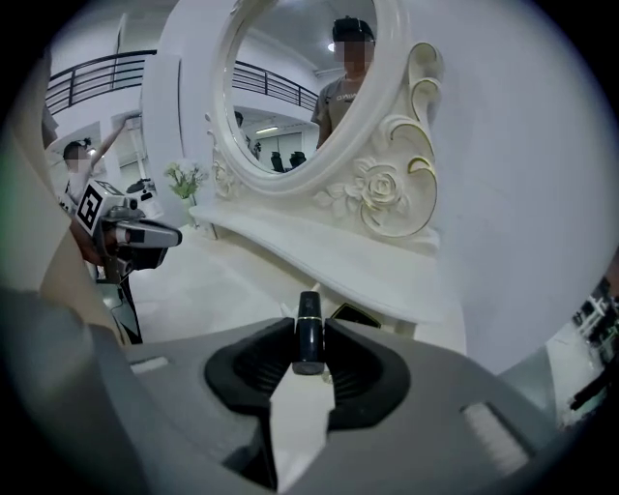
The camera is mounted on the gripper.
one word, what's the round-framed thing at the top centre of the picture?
Mirror
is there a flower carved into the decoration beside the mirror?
Yes, a carved rose.
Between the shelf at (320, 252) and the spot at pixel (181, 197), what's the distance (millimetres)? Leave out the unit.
634
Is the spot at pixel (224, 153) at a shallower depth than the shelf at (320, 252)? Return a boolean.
False
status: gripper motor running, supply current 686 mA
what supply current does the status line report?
The reported supply current is 686 mA.
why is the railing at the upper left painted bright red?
The railing at the upper left is black, not red.
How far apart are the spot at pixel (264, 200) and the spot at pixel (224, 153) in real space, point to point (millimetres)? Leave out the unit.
217
